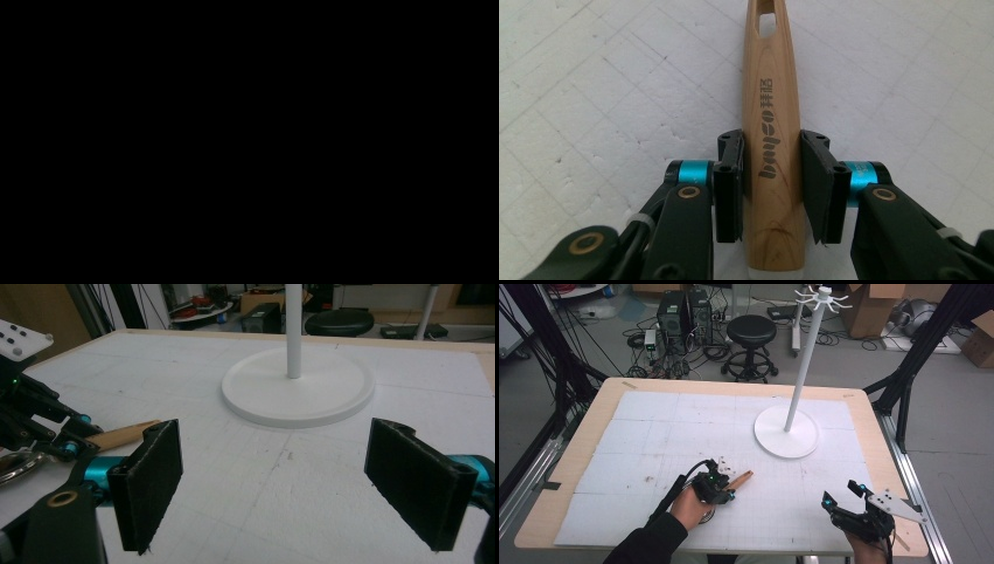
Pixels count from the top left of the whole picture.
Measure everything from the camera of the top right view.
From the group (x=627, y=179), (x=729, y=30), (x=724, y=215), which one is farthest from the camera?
(x=729, y=30)

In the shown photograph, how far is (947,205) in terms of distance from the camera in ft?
0.353

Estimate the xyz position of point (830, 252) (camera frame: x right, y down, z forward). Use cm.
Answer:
(3.3, 4.5, 10.1)

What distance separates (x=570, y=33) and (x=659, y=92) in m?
0.061

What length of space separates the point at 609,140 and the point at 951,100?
0.163m

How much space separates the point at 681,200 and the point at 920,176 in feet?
0.345

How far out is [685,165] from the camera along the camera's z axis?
7.6cm

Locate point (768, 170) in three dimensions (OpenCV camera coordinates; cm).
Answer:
(0.7, 1.0, 8.4)

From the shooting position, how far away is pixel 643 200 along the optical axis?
109 millimetres

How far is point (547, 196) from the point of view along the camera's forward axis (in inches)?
4.32

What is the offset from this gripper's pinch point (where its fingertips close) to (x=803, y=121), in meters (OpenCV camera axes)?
(0.017, -0.016, 0.005)

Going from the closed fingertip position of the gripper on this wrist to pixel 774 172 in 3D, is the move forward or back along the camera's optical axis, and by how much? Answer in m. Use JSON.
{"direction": "back", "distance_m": 0.030}

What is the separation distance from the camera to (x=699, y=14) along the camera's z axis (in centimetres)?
13.4

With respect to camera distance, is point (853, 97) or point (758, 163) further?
point (853, 97)

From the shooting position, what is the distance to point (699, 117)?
11.9 cm

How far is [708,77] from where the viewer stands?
124 mm

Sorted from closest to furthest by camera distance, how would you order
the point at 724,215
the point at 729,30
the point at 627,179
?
the point at 724,215 → the point at 627,179 → the point at 729,30

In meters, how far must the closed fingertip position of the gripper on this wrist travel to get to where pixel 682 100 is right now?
0.048

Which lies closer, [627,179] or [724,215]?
[724,215]

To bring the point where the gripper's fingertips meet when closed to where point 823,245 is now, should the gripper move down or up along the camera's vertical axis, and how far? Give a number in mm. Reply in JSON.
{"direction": "down", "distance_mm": 34}

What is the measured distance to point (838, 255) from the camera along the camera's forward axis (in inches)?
4.01

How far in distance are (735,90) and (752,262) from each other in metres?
0.076

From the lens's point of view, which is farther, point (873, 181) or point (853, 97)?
point (853, 97)

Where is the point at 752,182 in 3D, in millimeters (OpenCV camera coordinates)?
(2, 14, 85)

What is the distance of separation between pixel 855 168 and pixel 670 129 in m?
0.081

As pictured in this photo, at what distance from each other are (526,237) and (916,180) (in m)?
0.168

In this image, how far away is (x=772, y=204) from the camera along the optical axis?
0.268ft
